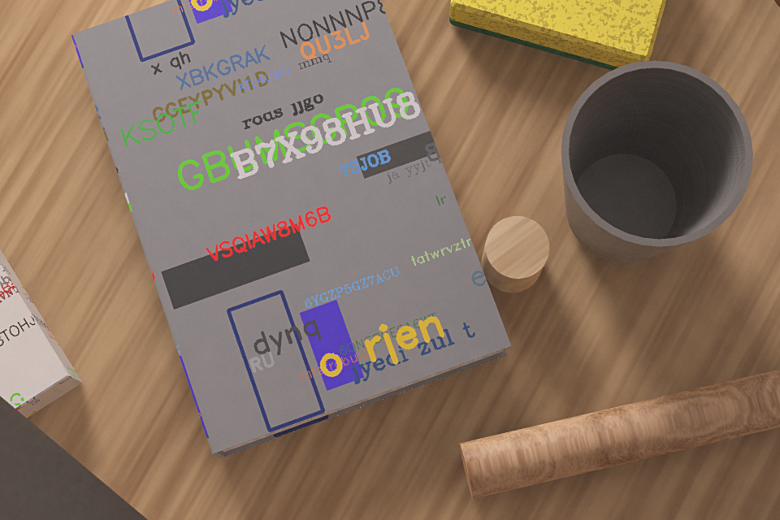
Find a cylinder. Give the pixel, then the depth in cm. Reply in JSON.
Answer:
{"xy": [514, 253], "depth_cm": 68.1}

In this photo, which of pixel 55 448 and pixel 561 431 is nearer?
pixel 55 448

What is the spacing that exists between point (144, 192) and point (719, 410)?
0.891 feet

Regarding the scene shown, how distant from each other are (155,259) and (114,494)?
0.164m

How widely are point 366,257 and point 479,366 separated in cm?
7.5

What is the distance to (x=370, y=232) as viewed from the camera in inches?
27.19

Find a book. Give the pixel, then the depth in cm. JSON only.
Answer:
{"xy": [288, 208], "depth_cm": 69.3}

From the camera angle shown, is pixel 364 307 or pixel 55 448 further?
pixel 364 307

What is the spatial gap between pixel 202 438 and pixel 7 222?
137mm

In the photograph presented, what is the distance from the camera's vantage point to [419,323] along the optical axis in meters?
0.683

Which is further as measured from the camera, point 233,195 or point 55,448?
point 233,195

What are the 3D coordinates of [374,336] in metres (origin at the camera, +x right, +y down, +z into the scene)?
(-0.007, 0.034, 0.682)

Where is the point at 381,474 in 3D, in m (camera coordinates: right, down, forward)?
(-0.004, 0.097, 0.703)

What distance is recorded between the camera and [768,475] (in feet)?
2.299

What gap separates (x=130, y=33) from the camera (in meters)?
0.709

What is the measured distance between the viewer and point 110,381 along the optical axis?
0.712 metres

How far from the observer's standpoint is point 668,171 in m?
0.718

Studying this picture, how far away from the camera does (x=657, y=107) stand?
67.0 centimetres

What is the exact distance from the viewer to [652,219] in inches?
28.29
